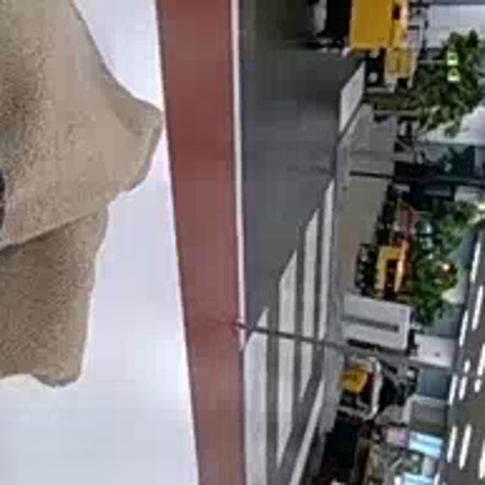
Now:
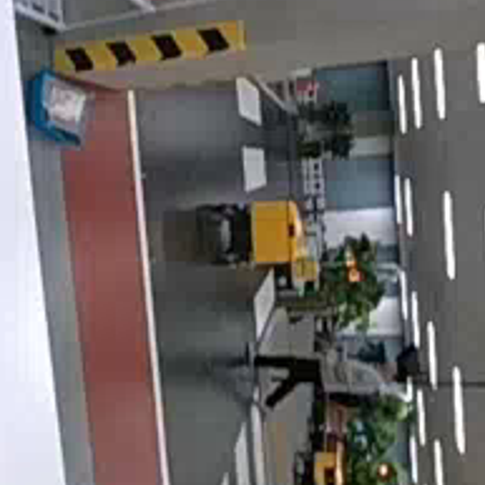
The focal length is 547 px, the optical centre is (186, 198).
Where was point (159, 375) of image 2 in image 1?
[241, 153]
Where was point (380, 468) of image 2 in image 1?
[442, 266]
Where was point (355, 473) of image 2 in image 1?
[416, 268]
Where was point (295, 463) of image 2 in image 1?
[360, 252]
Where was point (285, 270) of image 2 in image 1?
[378, 65]
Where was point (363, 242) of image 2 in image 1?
[470, 39]
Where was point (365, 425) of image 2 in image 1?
[434, 228]
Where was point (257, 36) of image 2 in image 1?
out of view
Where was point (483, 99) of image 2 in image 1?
out of view
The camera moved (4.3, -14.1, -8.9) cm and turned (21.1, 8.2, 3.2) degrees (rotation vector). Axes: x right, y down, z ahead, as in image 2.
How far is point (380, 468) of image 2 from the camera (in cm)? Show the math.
In image 1: (442, 266)
Lens distortion: small
Corrected for the turn = (442, 266) rotated by (-21.1, -8.2, -3.2) degrees = (384, 466)
Disparity in x = 384 − 380 = 4 px, too small to triangulate
Estimated depth ≈ 1003.7 cm
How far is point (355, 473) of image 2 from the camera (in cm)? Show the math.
In image 1: (416, 268)
Lens distortion: small
Corrected for the turn = (416, 268) rotated by (-21.1, -8.2, -3.2) degrees = (359, 471)
Disparity in x = 359 − 355 = 4 px, too small to triangulate
Estimated depth ≈ 1014.9 cm
